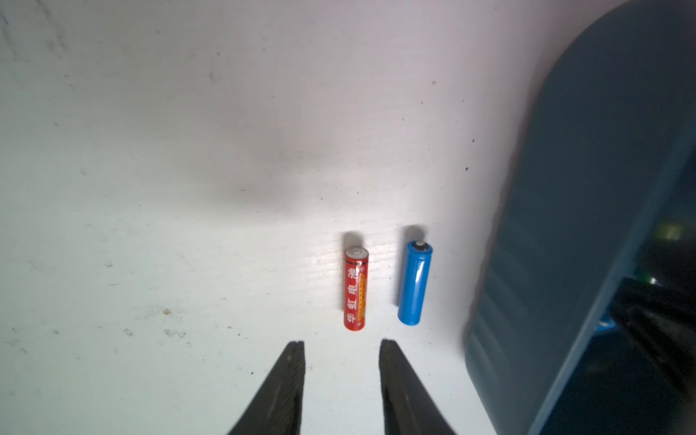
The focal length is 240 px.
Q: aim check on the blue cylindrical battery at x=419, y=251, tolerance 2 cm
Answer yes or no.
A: No.
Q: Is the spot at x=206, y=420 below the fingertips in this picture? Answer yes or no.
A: Yes.
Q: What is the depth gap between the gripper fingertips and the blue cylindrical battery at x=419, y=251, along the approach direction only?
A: 4.4 cm.
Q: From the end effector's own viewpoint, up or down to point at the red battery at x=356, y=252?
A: Up.
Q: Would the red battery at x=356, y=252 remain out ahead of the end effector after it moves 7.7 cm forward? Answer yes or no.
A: No.
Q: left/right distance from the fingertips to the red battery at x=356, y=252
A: Right: 0.6 cm.
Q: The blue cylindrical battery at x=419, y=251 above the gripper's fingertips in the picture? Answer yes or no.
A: Yes.
